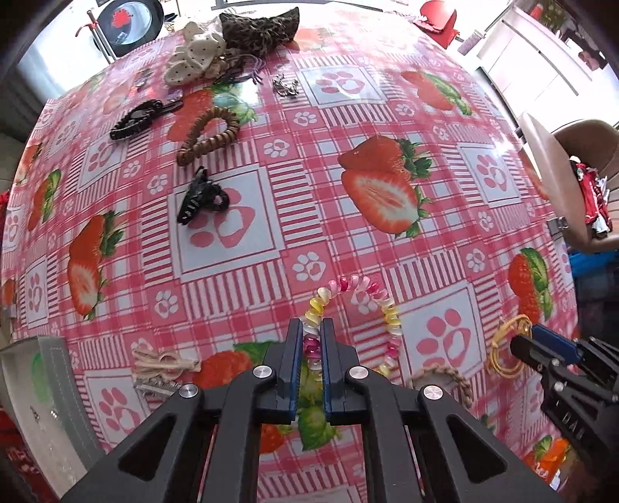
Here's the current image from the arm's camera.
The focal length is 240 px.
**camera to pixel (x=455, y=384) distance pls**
135 millimetres

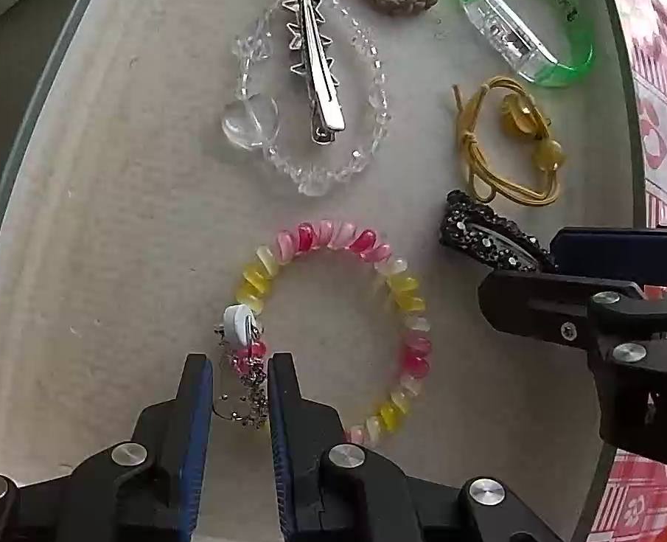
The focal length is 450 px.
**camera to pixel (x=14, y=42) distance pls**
344 millimetres

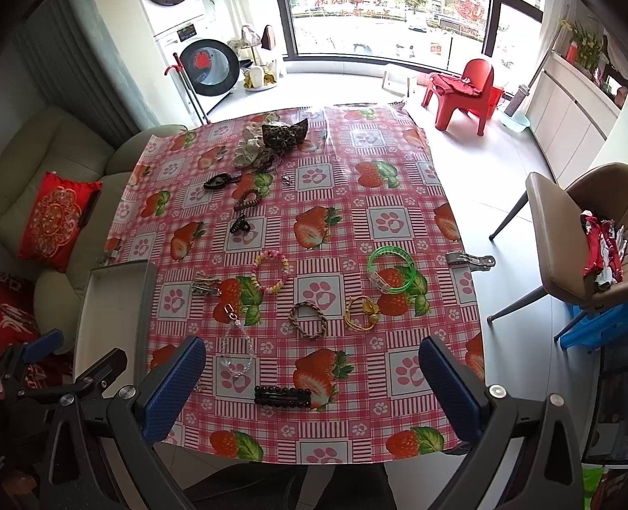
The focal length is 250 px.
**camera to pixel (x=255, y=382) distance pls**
321 millimetres

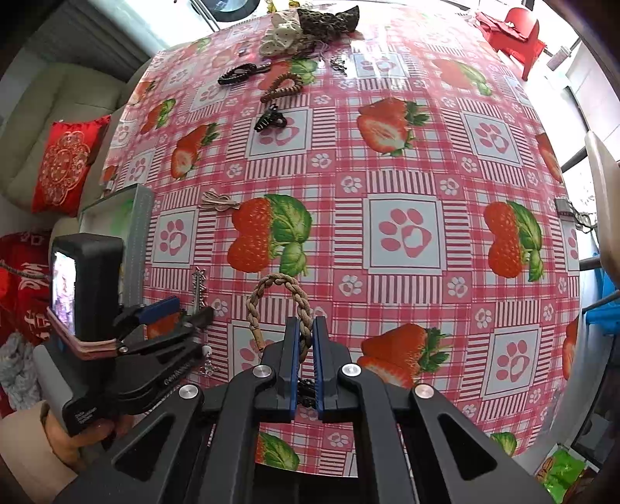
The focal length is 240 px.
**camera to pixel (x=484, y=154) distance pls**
182 millimetres

